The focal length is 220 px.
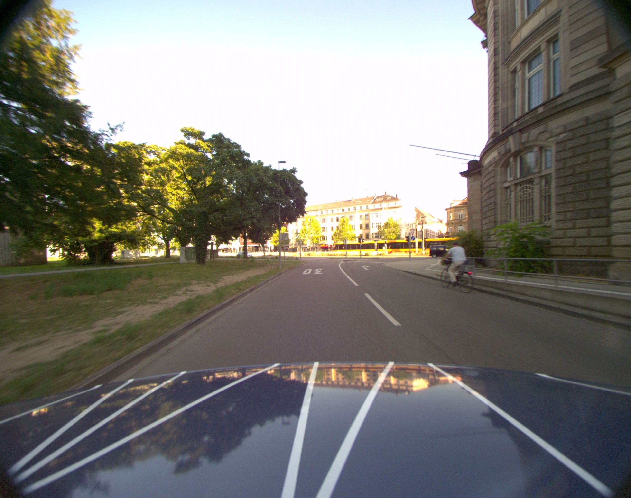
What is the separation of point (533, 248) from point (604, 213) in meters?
2.18

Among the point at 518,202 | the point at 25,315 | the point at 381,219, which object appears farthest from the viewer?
the point at 381,219

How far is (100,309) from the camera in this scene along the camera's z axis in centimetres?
590

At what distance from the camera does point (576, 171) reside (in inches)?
331

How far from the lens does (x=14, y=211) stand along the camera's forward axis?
7500 mm

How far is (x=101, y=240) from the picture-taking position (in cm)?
1896

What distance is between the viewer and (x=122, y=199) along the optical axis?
891cm

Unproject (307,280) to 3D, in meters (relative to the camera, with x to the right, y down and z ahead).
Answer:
(-0.50, 1.55, 11.78)

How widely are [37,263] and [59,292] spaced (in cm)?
2900

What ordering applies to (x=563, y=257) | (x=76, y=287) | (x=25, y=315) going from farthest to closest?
(x=563, y=257)
(x=76, y=287)
(x=25, y=315)

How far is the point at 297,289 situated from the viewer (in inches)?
363

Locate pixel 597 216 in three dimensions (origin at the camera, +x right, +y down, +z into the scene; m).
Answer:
(10.06, -1.27, 7.95)

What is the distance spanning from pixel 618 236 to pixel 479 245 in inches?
253

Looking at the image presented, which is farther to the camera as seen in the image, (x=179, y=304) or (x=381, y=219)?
(x=381, y=219)

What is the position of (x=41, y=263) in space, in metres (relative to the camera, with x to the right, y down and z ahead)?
(-30.91, 1.35, 24.87)

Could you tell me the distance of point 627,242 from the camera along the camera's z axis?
6.15 m

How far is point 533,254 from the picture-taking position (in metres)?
8.90

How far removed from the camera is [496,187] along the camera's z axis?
460 inches

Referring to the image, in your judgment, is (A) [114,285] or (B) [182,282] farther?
(B) [182,282]

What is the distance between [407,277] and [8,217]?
15.5m

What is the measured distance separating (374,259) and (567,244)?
23071mm

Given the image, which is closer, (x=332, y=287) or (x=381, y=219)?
(x=332, y=287)

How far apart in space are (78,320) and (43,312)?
1384 mm
